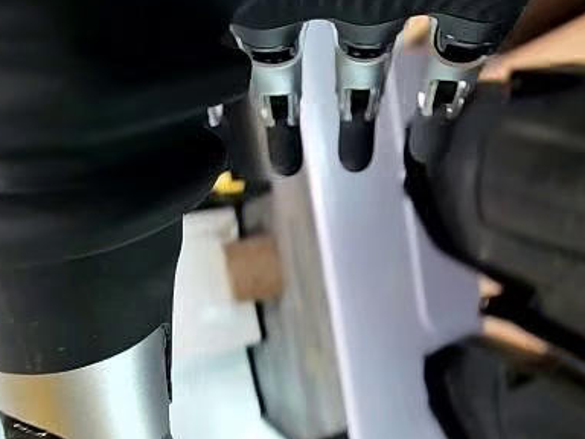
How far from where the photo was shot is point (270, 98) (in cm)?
15.7

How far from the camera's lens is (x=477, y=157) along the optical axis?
1.127ft

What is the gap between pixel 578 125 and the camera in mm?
264

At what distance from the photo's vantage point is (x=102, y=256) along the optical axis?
6.4 centimetres

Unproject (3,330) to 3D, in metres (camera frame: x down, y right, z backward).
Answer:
(0.014, -0.037, -0.065)

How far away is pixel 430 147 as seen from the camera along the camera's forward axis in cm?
16.7

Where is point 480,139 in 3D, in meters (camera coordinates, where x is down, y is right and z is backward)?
(-0.057, 0.135, -0.338)

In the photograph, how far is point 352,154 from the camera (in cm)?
18.1

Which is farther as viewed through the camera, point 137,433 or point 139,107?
point 137,433

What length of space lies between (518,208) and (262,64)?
235mm

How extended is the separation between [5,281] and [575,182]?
29.2 centimetres

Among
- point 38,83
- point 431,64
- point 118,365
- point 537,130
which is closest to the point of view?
point 38,83

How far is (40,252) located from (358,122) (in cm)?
12.8

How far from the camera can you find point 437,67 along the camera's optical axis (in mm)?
133

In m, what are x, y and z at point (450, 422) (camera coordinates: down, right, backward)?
(0.178, 0.138, -0.401)

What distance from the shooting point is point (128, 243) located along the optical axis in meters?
0.064

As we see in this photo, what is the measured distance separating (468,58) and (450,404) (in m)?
0.355

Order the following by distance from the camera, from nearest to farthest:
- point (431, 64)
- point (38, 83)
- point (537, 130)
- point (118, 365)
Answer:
point (38, 83) < point (118, 365) < point (431, 64) < point (537, 130)

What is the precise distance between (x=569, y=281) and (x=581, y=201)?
0.050 meters

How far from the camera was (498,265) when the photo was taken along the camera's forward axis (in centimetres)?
33.3

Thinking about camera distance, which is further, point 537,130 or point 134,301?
point 537,130

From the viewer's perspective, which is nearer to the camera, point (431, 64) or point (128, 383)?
point (128, 383)
